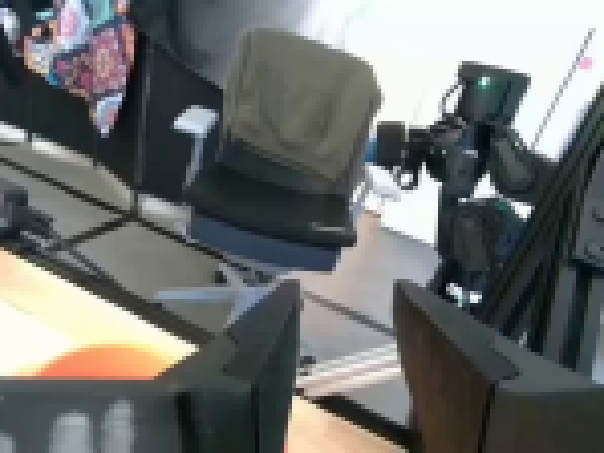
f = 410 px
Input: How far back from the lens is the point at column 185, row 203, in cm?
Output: Its depth is about 134 centimetres.
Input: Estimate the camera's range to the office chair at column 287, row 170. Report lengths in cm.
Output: The camera is 159 centimetres from the office chair at column 287, row 170.
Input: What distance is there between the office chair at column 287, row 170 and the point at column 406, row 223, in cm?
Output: They're about 131 centimetres apart.
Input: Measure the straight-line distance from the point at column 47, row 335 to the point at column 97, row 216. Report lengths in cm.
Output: It's about 212 centimetres.
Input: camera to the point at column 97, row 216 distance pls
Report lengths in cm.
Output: I'd estimate 222 centimetres.
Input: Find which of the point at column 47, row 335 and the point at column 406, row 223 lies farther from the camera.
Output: The point at column 406, row 223.
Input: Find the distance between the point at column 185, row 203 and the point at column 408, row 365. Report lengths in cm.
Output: My estimate is 131 centimetres.
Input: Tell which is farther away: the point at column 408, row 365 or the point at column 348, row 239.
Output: The point at column 348, row 239 lies farther out.
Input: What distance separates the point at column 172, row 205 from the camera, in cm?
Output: Roughly 248 centimetres.
